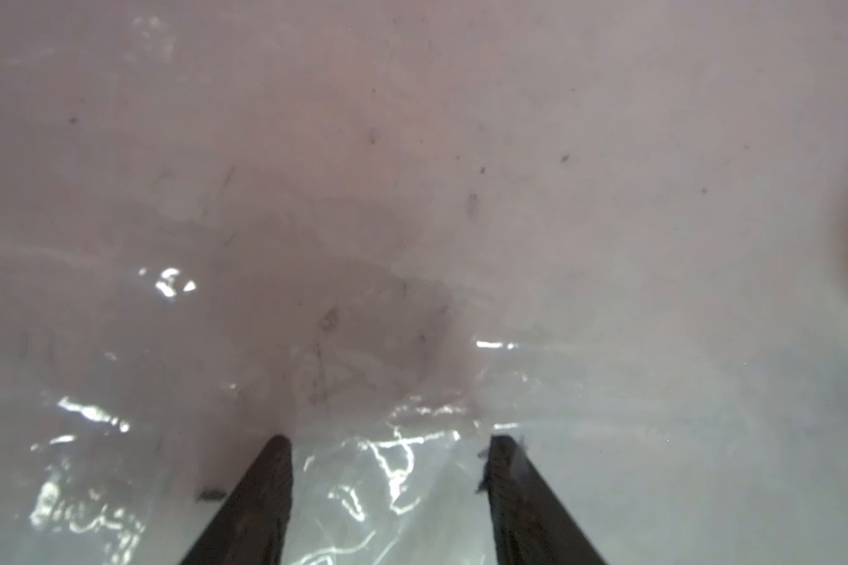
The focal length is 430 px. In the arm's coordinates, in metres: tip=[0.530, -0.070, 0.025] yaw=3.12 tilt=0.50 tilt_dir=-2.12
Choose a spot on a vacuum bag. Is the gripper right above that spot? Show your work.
Vacuum bag: pixel (342, 513)
Going straight down, the gripper lands at: (377, 446)
Offset right in the picture ≈ -0.009 m
Offset up in the picture ≈ -0.014 m
Picture right, in the arm's axes = (cos(yaw), sin(yaw)) = (cos(3.12), sin(3.12)) = (-1.000, 0.022)
Picture up, in the arm's axes = (-sin(yaw), cos(yaw)) = (-0.022, -1.000)
Move = offset right × picture right + offset up × picture up = -0.009 × (-1.000, 0.022) + (-0.014) × (-0.022, -1.000) = (0.009, 0.014) m
Target = tip + move = (0.530, -0.070) + (0.009, 0.014) = (0.539, -0.056) m
Distance to move = √(0.009² + 0.014²) = 0.017 m
Lined up (within 0.02 m)? 0.017 < 0.02, so yes
